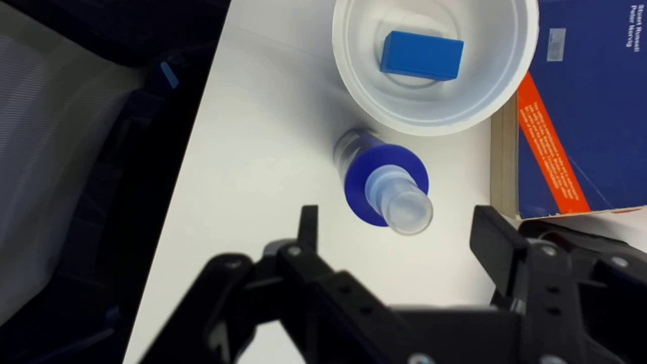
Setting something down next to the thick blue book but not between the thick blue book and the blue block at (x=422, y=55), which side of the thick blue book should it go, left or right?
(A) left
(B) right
B
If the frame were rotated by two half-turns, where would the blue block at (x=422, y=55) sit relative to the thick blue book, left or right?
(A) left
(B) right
A
